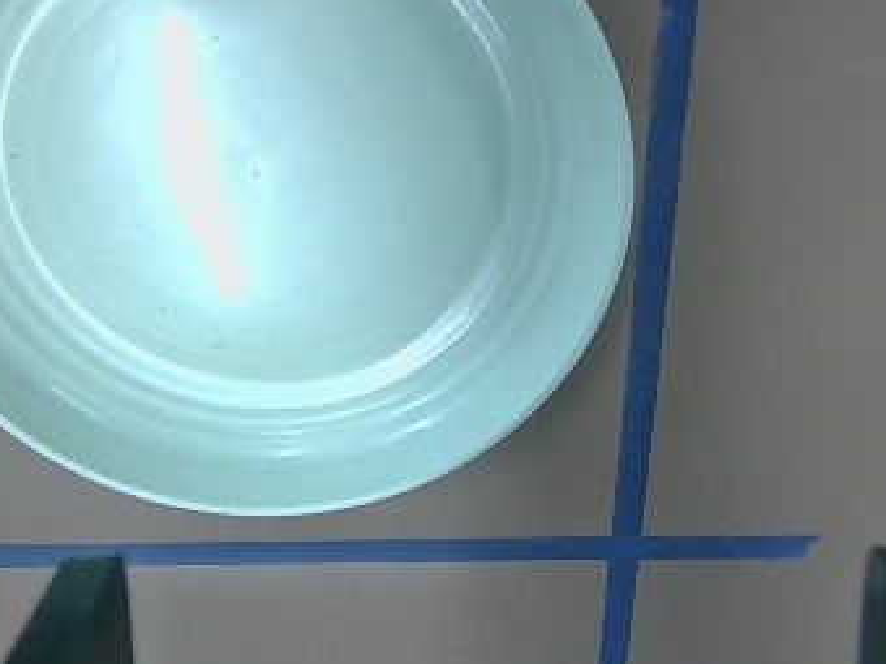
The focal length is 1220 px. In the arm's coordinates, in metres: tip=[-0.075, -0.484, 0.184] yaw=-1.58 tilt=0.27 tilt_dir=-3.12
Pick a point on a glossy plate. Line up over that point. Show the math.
Glossy plate: pixel (243, 157)
Going straight down, the gripper lands at: (455, 117)
Gap right in the picture ~ -0.057 m
Gap up in the picture ~ -0.010 m
Picture right, in the arm's axes = (cos(yaw), sin(yaw)) = (cos(-1.58), sin(-1.58)) = (-0.009, -1.000)
Picture up, in the arm's axes = (-sin(yaw), cos(yaw)) = (1.000, -0.009)
Move = gap right * picture right + gap up * picture up = -0.057 * (-0.009, -1.000) + (-0.010) * (1.000, -0.009) = (-0.009, 0.057) m
Target = tip + move = (-0.075, -0.484) + (-0.009, 0.057) = (-0.084, -0.427) m
Distance to move = sqrt((-0.009)**2 + 0.057**2) = 0.058 m
Already lined up (within 0.02 m)? 0.058 >= 0.02, so no
